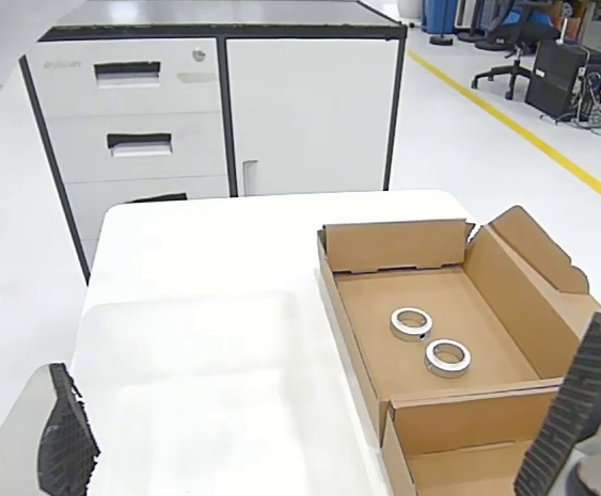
Input: Order the point at [585, 146] and the point at [141, 156] by distance to the camera: which is closest?
Output: point at [141, 156]
Input: Okay, the point at [477, 95] versus the point at [314, 158]: which one's closer to the camera?
Output: point at [314, 158]
Input: Which object has the greater depth, the point at [390, 361] or the point at [386, 127]?
Output: point at [386, 127]
Input: Quick one: depth of the point at [186, 213]? (Unit: m) A rough figure will do.
Output: 0.9
Input: distance from the point at [314, 158] to the point at [186, 213]? (Unit: m) A rough figure will do.
Output: 0.4
